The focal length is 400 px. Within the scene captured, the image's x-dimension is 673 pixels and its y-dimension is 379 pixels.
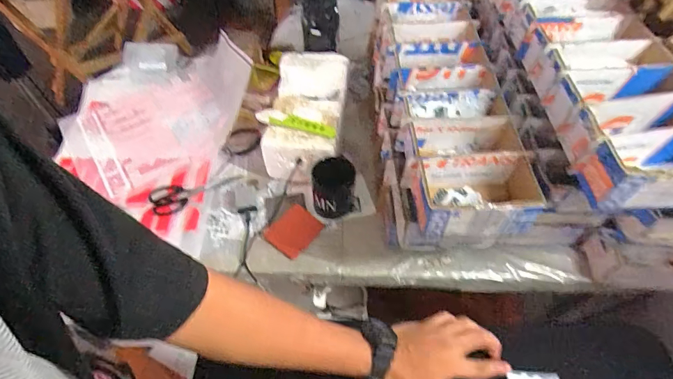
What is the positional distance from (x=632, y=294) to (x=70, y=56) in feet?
7.789

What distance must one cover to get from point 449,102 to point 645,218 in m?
0.345

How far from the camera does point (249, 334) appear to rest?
14.71 inches

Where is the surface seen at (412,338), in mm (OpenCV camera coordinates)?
(90, 178, 472)

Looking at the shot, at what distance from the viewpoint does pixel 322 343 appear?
41.3cm

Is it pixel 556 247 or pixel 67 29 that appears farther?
pixel 67 29

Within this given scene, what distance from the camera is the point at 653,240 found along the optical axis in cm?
62.6

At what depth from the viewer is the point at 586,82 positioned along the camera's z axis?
0.560 meters

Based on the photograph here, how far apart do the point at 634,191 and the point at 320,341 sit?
395 millimetres

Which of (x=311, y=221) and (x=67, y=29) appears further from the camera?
(x=67, y=29)

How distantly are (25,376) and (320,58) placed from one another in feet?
2.334

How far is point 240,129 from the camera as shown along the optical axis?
2.927ft

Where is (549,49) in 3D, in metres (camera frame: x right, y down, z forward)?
(0.307, -0.203, 0.571)

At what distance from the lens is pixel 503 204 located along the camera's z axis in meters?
0.515

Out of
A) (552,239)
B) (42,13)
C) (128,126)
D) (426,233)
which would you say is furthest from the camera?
(42,13)

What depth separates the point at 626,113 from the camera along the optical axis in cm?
52.5

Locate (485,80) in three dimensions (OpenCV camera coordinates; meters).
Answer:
(0.256, -0.187, 0.680)

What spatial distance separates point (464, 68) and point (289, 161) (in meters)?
0.362

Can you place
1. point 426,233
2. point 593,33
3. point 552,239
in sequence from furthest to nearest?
point 552,239
point 593,33
point 426,233

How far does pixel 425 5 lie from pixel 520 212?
50.9 cm

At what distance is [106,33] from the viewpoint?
245.0 centimetres

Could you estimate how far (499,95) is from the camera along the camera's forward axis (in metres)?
0.645

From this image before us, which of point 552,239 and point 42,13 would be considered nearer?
point 552,239
